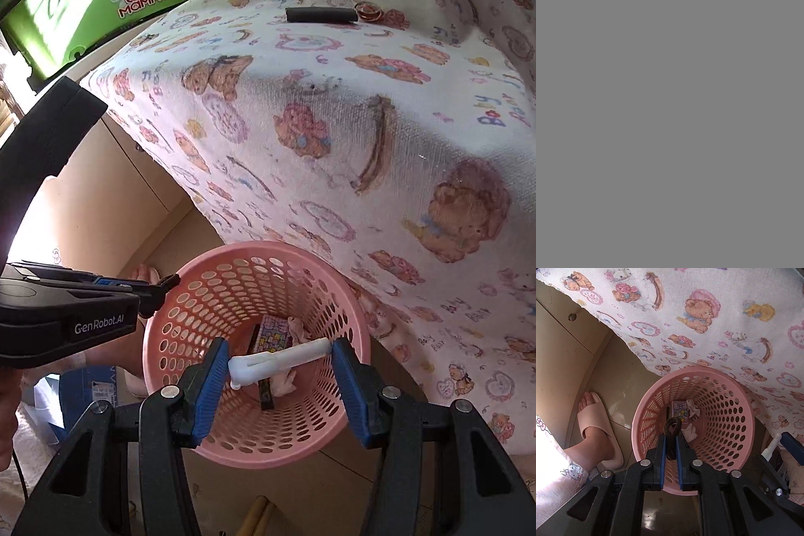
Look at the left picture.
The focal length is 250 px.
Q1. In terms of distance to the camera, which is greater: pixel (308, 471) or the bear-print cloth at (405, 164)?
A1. Pixel (308, 471).

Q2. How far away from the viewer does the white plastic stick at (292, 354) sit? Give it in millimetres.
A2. 117 millimetres.

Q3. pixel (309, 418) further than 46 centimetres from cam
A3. No.

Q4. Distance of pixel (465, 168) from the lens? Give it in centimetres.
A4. 4.8 centimetres.

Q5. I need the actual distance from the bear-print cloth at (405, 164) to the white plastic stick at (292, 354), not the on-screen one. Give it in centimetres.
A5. 9.5 centimetres.

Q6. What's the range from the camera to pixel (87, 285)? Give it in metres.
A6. 0.088 metres.

